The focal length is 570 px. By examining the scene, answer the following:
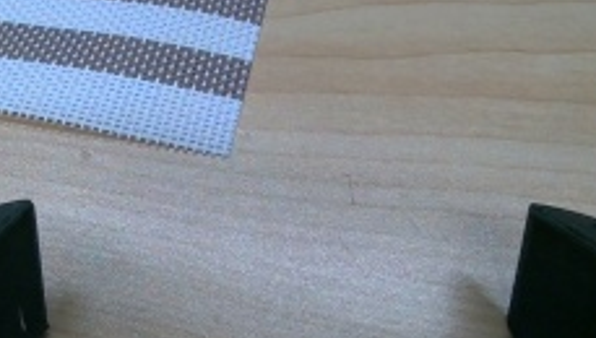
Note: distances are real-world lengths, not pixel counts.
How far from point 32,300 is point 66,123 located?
0.048 m

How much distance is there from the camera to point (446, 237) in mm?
113

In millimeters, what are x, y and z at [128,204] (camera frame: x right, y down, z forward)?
(-33, 7, 108)

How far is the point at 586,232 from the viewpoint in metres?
0.080

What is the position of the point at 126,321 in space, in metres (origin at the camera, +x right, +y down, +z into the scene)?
(-0.030, 0.027, 0.096)

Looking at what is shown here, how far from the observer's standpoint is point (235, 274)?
0.340 feet

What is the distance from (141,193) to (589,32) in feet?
0.370

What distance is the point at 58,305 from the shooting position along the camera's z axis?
9.6 cm

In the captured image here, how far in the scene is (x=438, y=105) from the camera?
129 mm

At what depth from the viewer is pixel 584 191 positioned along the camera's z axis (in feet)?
0.400

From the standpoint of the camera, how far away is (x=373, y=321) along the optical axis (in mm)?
102

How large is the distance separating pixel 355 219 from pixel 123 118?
5.3 cm

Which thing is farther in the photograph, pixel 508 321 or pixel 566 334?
pixel 508 321

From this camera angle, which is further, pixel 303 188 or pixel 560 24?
pixel 560 24

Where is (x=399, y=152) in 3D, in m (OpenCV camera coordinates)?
(0.021, -0.003, 0.122)

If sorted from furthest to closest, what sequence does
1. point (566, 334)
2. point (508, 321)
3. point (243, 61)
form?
point (243, 61) > point (508, 321) > point (566, 334)

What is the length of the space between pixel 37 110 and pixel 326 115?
62 millimetres

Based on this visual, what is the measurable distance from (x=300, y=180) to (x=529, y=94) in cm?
5.7

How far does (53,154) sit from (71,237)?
2.0 centimetres

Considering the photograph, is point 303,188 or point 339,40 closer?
point 303,188

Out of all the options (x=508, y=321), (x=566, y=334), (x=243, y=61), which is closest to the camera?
(x=566, y=334)

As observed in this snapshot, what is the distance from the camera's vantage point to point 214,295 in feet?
0.332

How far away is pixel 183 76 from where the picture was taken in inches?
4.93
